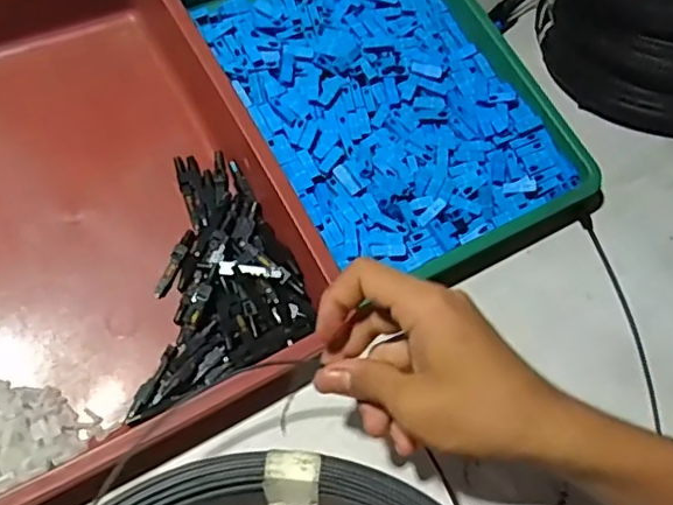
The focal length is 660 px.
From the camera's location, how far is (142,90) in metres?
0.529

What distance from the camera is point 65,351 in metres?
0.437

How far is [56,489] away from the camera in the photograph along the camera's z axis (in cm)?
37.1

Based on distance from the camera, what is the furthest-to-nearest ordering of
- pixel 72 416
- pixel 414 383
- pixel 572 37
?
pixel 572 37 > pixel 72 416 > pixel 414 383

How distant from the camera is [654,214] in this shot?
0.509 meters

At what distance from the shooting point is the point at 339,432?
15.88 inches

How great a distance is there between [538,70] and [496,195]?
0.779 ft

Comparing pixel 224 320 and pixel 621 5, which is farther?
pixel 621 5

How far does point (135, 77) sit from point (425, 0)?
0.252 meters

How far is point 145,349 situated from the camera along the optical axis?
44.1 cm

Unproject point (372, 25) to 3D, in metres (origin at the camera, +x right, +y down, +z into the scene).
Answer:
(0.031, -0.190, 0.557)

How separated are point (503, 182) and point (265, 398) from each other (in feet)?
0.793

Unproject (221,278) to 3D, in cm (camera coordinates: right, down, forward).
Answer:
(-7.7, 1.8, 44.6)

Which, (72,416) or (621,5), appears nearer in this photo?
(72,416)

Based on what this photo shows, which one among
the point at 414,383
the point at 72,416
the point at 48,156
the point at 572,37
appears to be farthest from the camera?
the point at 572,37

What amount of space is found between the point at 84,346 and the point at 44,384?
0.033 m

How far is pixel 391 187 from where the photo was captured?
49.2 centimetres

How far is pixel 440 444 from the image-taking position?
0.989ft

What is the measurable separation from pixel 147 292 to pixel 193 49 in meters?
0.178

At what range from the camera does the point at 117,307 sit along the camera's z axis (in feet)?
1.482

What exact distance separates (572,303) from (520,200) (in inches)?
3.46

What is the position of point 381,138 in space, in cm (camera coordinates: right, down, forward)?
(3.6, -8.9, 51.8)
